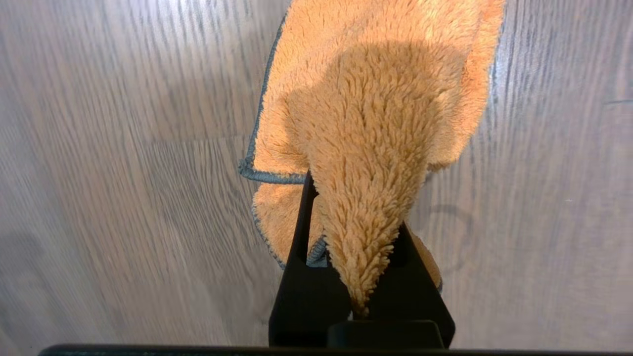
Relative to the camera, pixel x=541, y=168 sits at a depth of 0.273 m.
Between pixel x=540, y=256 and pixel x=136, y=266, the distance is 0.429 m.
The depth of pixel x=225, y=321 is 0.375 m.
From the viewpoint of this photo, pixel x=173, y=285 is 0.367 m away.
The depth of pixel x=19, y=113 is 0.317 m.
